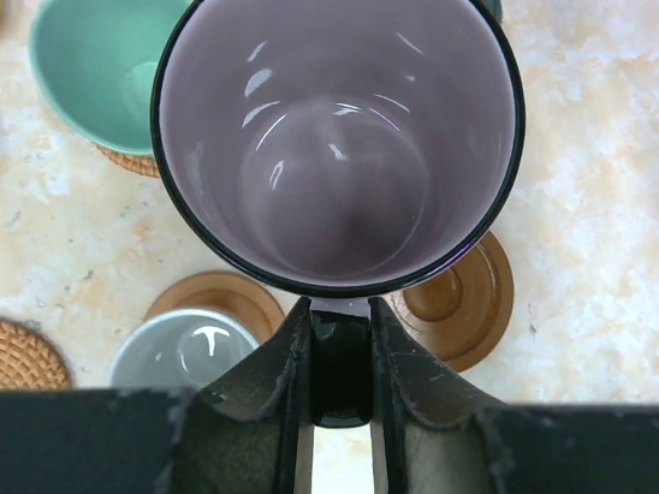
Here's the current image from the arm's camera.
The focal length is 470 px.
Point (89, 421) and point (473, 125) differ in depth, and the closer of them is point (89, 421).
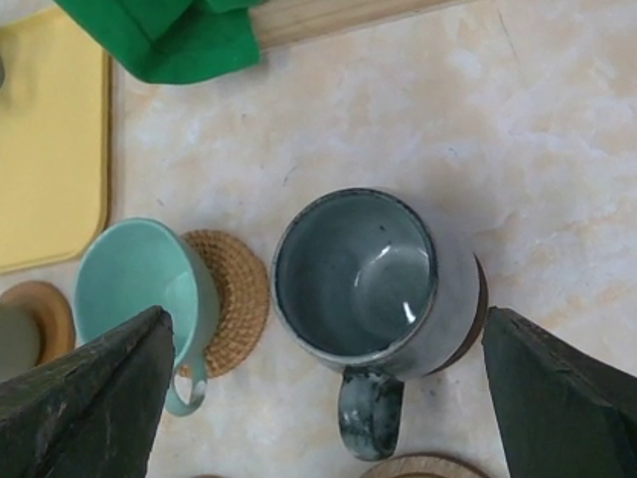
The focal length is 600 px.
Point (604, 371) and point (515, 190) differ in depth, and the closer of them is point (604, 371).
